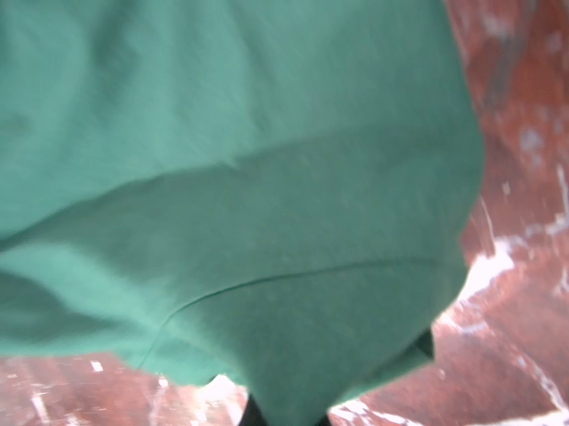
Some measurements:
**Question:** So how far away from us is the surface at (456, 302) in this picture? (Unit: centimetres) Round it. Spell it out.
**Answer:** twelve centimetres

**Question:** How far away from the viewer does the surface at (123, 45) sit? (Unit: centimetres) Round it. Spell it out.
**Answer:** twelve centimetres

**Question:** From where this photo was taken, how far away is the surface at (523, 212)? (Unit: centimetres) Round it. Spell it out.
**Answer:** eleven centimetres

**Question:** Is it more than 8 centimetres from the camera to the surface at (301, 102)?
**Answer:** yep

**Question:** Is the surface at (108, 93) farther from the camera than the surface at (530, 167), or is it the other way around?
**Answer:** the surface at (108, 93)

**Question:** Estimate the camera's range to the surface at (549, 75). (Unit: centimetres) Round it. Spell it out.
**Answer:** ten centimetres

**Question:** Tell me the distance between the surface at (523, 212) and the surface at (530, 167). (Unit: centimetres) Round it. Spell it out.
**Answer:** two centimetres

